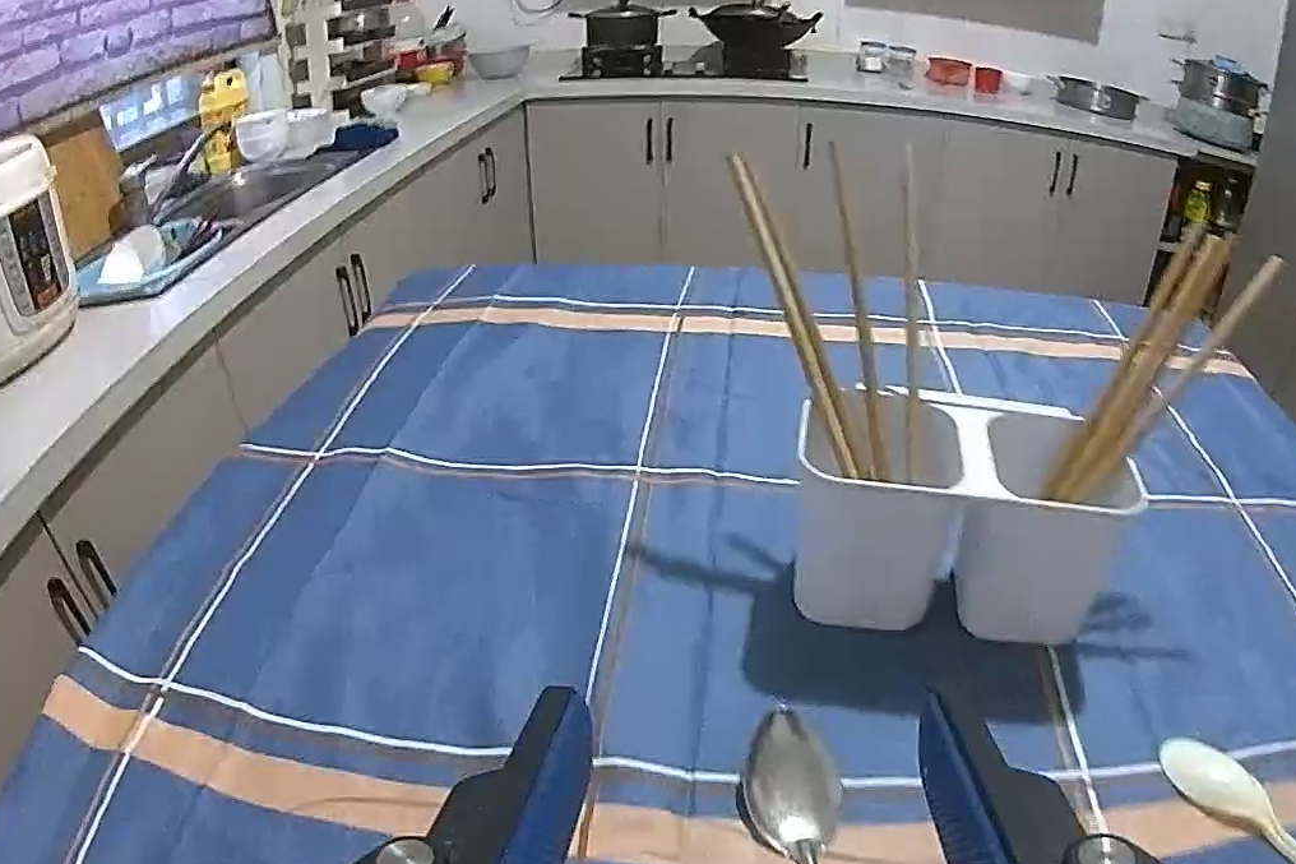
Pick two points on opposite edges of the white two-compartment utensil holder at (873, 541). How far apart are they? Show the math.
Actual span: about 6.6 cm
Edges: (800, 513), (956, 520)
Span in pixels = sqrt((956 - 800)^2 + (520 - 513)^2) = 156 px
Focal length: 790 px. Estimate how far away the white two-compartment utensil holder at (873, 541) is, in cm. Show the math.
Depth = focal length * actual span / span in pixels = 790 * 6.6 / 156 = 33.4 cm
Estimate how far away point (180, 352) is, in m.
0.70
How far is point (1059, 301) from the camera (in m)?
0.71
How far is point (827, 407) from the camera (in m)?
0.36
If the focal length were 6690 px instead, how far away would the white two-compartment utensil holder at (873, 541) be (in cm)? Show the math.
Depth = focal length * actual span / span in pixels = 6690 * 6.6 / 156 = 283.0 cm
